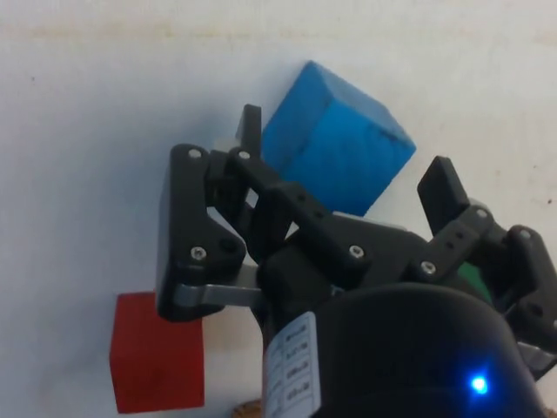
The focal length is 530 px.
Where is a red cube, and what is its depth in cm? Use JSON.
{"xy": [155, 353], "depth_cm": 28.4}
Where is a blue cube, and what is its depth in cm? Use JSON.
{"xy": [332, 139], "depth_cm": 22.0}
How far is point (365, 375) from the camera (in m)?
0.103
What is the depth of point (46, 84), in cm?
24.6
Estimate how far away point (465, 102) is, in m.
0.286
